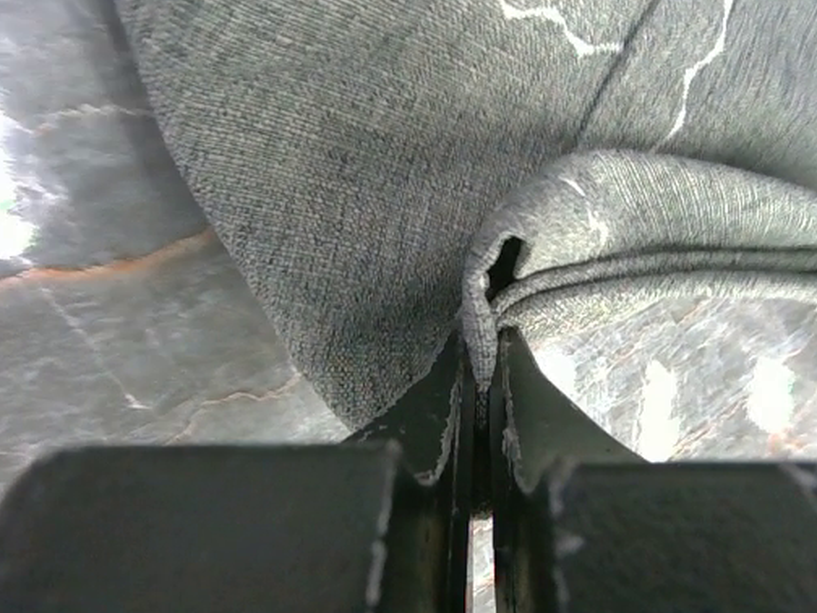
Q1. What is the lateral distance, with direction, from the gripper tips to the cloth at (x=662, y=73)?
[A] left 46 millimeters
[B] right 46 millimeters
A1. B

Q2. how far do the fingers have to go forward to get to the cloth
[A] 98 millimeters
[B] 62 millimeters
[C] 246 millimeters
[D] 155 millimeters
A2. B

